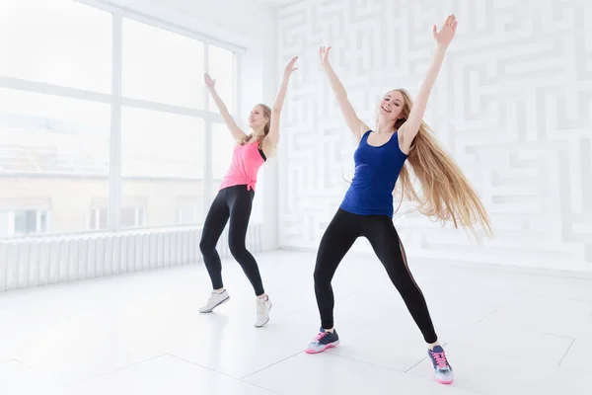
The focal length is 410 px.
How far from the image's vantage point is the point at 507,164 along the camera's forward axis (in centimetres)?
342

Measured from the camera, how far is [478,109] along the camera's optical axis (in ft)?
11.8

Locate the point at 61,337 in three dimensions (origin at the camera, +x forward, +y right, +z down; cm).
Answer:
(190, -107, 64)

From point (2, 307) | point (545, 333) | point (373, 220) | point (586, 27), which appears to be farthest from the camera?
point (586, 27)

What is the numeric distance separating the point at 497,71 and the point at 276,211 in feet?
8.99

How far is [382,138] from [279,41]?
371cm

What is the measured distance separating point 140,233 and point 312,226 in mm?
1840

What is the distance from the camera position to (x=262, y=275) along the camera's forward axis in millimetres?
3416

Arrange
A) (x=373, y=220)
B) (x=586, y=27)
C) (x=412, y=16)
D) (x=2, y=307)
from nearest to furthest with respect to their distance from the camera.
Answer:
(x=373, y=220) < (x=2, y=307) < (x=586, y=27) < (x=412, y=16)

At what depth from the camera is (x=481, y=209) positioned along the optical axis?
6.08 ft

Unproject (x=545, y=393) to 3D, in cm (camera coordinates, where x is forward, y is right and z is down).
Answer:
(135, 81, 64)

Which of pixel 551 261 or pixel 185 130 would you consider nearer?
pixel 551 261

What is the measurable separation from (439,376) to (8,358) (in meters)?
1.64

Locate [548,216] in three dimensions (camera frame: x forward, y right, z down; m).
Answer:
(3.27, 1.98, 0.15)

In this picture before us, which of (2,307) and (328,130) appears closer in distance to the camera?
(2,307)

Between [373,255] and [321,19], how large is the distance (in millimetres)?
2646

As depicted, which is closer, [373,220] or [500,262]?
[373,220]

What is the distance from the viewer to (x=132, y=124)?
156 inches

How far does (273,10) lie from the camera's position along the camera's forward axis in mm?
5023

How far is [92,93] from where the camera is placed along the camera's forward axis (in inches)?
143

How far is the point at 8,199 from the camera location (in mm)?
3217

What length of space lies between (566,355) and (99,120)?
3751 mm

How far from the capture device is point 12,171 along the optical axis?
3.21 m
